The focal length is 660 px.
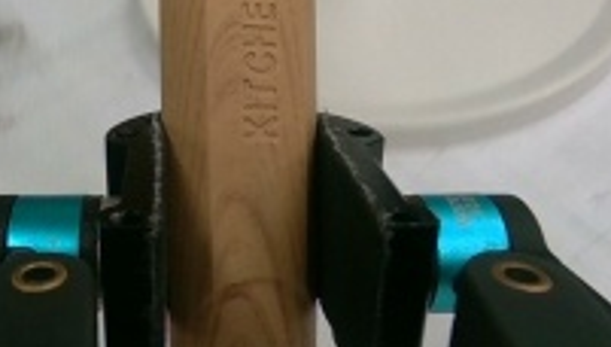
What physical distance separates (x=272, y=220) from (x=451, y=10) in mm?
213

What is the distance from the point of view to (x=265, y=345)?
9.4 cm

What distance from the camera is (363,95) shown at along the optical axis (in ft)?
0.835

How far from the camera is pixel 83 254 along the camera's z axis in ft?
0.240

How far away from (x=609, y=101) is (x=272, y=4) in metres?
0.205

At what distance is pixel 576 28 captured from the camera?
27.4 cm

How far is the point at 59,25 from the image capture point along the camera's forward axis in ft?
0.997

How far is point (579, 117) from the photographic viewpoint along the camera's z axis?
0.261 metres

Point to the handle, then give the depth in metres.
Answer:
(235,41), 0.092 metres

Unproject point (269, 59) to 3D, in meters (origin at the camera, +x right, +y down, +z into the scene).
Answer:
(-0.005, -0.016, 0.094)

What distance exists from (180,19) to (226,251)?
1.33 inches

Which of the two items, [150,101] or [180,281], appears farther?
[150,101]

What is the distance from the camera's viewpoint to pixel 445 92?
0.834ft

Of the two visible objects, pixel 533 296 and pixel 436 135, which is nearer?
pixel 533 296

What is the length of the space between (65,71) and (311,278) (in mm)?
223

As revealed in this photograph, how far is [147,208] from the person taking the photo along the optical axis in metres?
0.076

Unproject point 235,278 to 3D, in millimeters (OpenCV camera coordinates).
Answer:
(-10, 15, 93)

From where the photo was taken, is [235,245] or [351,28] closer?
[235,245]
